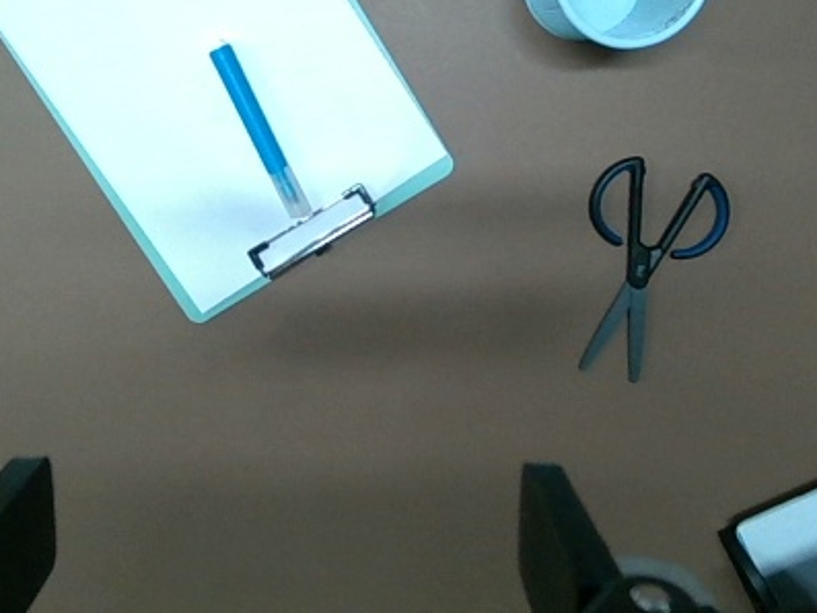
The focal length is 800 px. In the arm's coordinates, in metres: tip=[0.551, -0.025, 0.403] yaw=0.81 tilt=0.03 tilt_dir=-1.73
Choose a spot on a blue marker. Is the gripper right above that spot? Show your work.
Blue marker: pixel (225, 58)
Going straight down, the gripper lands at: (341, 203)
Error right in the picture ≈ -0.076 m
Error up in the picture ≈ 0.100 m
Picture right, in the arm's axes = (cos(yaw), sin(yaw)) = (cos(0.81), sin(0.81)) = (0.689, 0.724)
Picture up, in the arm's axes = (-sin(yaw), cos(yaw)) = (-0.724, 0.689)
Move = error right * picture right + error up * picture up = -0.076 * (0.689, 0.724) + 0.100 * (-0.724, 0.689) = (-0.125, 0.014) m
Goal = tip + move = (0.551, -0.025) + (-0.125, 0.014) = (0.426, -0.011) m
Length of the move = sqrt((-0.125)^2 + 0.014^2) = 0.126 m
Lined up (within 0.02 m)? 0.126 >= 0.02, so no
